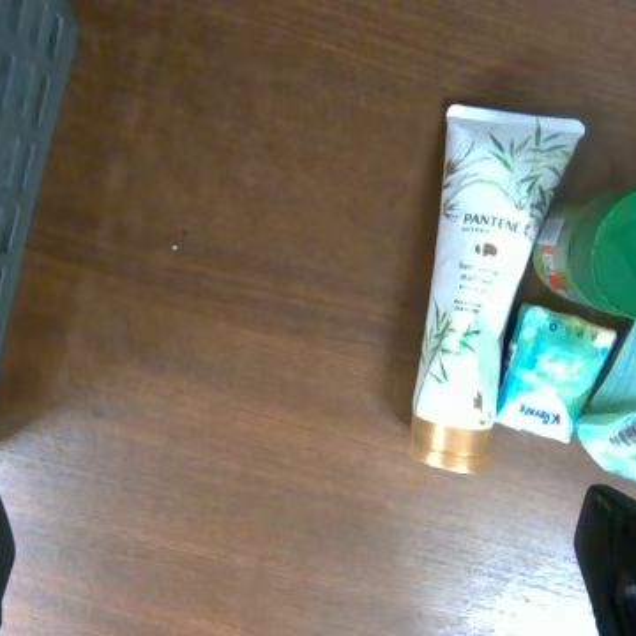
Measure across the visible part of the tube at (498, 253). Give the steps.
True span ≈ 20.9 cm
Edge pixels: (471, 470), (516, 114)
Apparent span = sqrt((516 - 471)^2 + (470 - 114)^2) = 359 px
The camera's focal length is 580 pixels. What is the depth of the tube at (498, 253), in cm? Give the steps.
Depth = focal length * true span / apparent span = 580 * 20.9 / 359 = 33.8 cm
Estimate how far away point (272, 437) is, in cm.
38.5
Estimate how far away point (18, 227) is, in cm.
34.6
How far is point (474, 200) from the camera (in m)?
0.326
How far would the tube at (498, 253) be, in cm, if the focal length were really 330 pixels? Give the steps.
Depth = focal length * true span / apparent span = 330 * 20.9 / 359 = 19.2 cm
